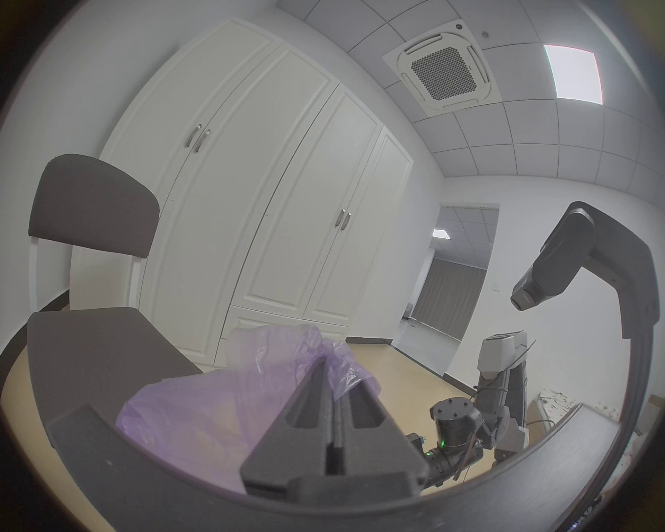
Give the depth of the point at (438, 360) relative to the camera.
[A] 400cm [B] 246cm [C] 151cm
[B]
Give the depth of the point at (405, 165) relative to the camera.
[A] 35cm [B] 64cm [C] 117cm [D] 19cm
[C]
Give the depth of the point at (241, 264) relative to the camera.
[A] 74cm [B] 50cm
[A]
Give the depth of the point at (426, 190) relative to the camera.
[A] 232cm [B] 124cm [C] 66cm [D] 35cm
[A]
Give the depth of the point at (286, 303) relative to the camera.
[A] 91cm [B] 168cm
[A]
